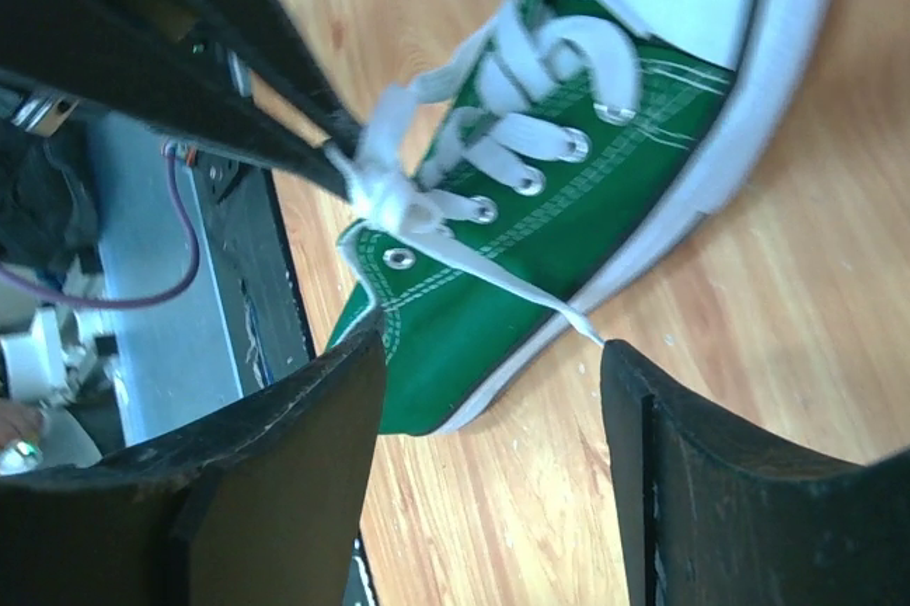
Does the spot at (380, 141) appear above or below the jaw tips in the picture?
Above
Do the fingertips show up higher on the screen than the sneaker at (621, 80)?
No
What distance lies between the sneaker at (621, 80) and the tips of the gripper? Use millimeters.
About 76 mm
